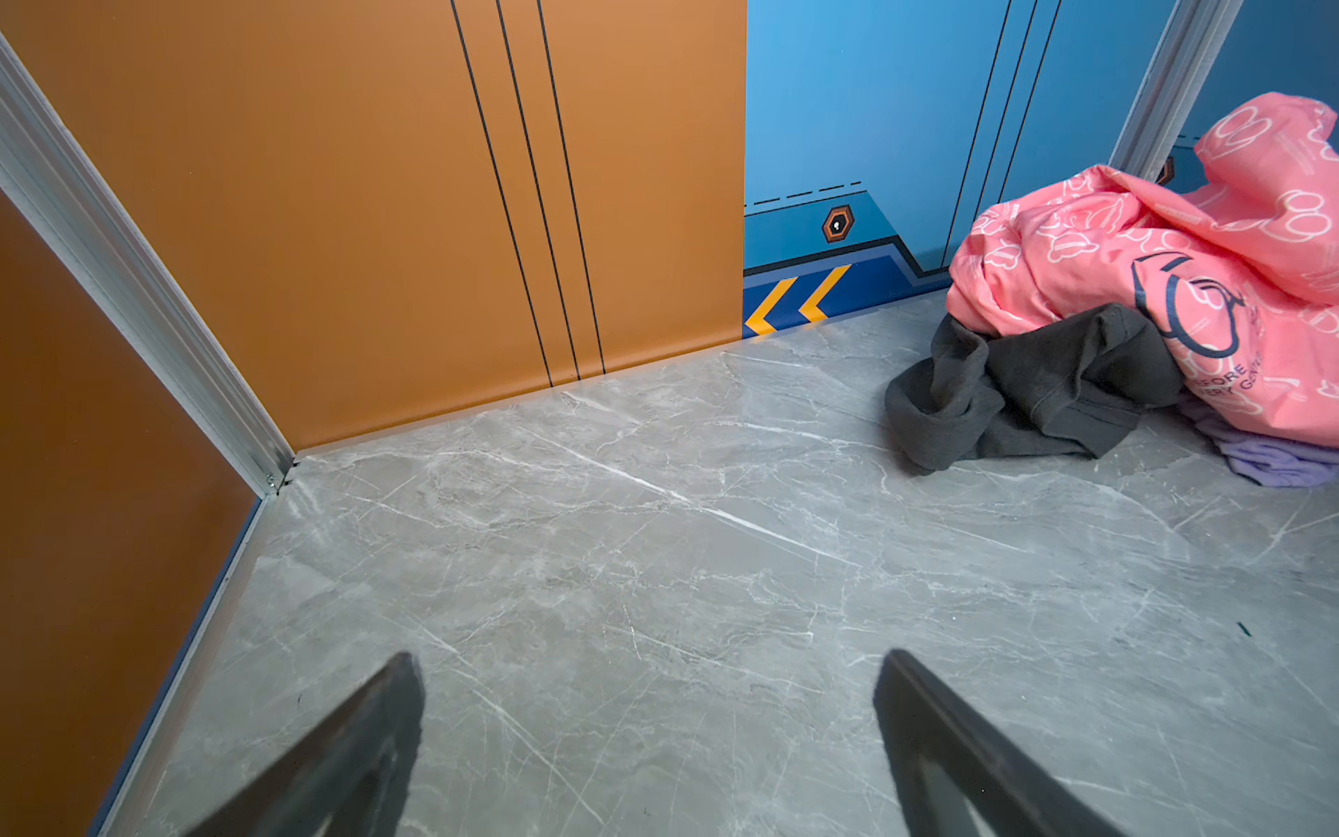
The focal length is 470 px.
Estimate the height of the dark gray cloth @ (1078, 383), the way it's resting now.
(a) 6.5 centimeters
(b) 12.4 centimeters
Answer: (b)
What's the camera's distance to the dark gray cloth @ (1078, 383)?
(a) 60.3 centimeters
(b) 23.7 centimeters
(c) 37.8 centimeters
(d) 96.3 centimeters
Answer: (c)
